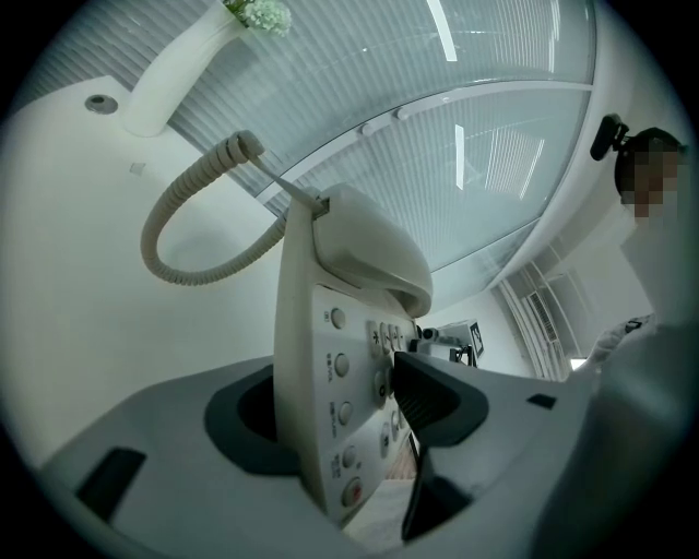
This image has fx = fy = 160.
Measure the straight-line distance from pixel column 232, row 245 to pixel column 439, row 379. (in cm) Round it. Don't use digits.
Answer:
Thirty-three centimetres.
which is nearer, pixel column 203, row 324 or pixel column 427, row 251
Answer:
Pixel column 203, row 324.
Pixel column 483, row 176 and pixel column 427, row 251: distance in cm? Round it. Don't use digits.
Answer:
Forty-eight centimetres.
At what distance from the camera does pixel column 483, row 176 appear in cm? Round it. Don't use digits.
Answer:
Forty-nine centimetres.
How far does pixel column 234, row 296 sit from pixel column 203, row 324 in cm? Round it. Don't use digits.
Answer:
Seven centimetres.
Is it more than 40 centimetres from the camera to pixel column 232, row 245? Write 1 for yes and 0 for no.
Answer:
0
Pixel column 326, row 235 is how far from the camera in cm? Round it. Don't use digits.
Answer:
Six centimetres.
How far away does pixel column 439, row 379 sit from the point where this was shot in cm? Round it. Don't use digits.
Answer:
Five centimetres.
